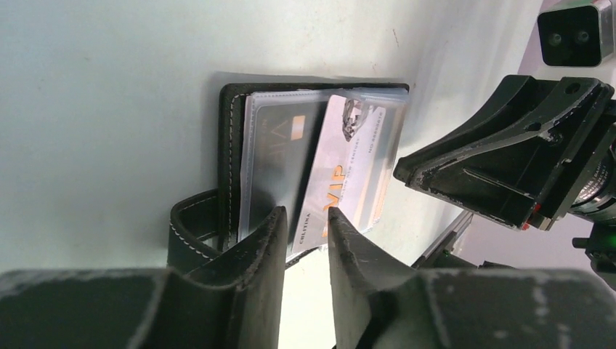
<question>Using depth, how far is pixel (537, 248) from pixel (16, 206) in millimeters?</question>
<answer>My estimate is 899 mm.</answer>
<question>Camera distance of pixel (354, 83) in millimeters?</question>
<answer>About 179 mm.</answer>
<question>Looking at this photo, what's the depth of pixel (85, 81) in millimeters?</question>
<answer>The camera is 81 mm from pixel (85, 81).</answer>
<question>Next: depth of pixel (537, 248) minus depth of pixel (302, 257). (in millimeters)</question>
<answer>529 mm farther.</answer>
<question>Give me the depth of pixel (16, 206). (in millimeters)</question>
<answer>It's about 78 mm away.</answer>
